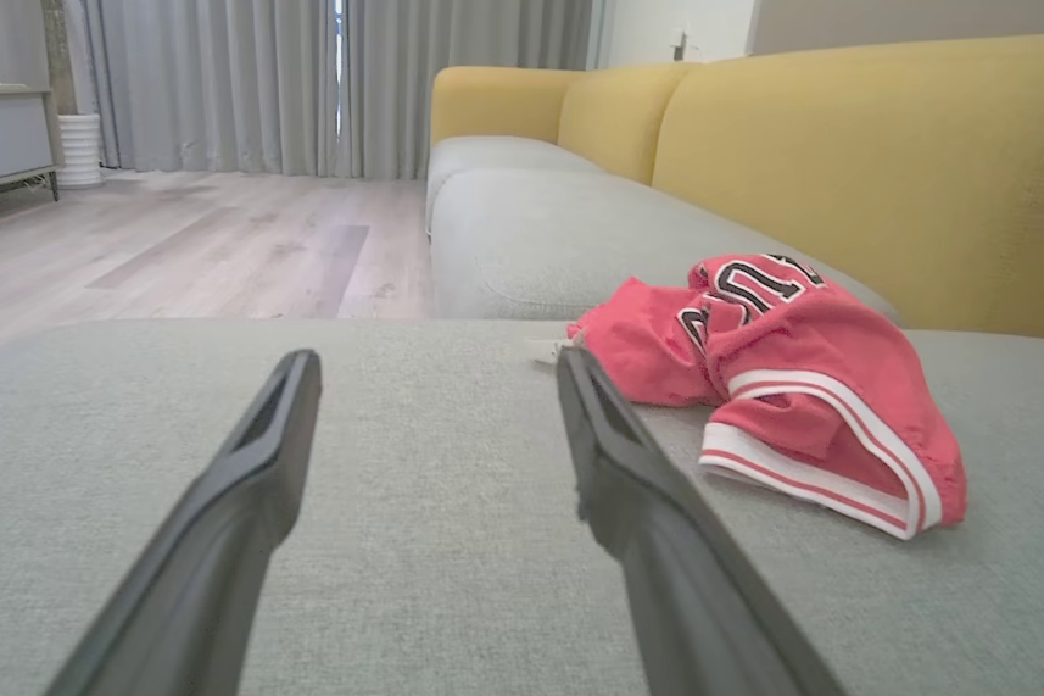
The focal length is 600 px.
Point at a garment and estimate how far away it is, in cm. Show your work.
Pixel: (761, 344)
Opposite edges: (682, 289), (937, 524)
Apparent size = sqrt((937 - 682)^2 + (524 - 289)^2) = 347 px
Actual size ≈ 17.6 cm
Depth = focal length * actual size / apparent size = 600 * 17.6 / 347 = 30.4 cm
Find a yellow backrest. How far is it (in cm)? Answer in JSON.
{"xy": [984, 170], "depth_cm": 68.8}
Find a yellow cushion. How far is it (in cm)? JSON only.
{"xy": [615, 100], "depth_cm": 204.1}
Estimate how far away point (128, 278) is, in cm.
175.3
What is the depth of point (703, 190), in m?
1.40
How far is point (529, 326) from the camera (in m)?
0.50
